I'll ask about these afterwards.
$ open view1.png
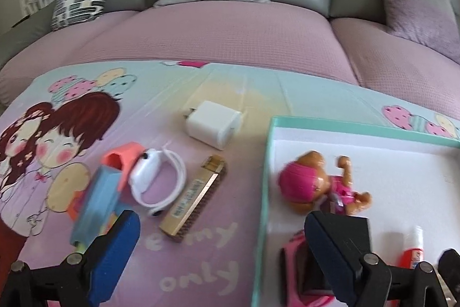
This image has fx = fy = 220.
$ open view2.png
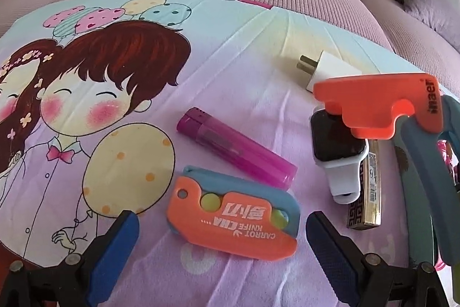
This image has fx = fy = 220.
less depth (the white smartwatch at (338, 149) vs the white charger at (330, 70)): white smartwatch
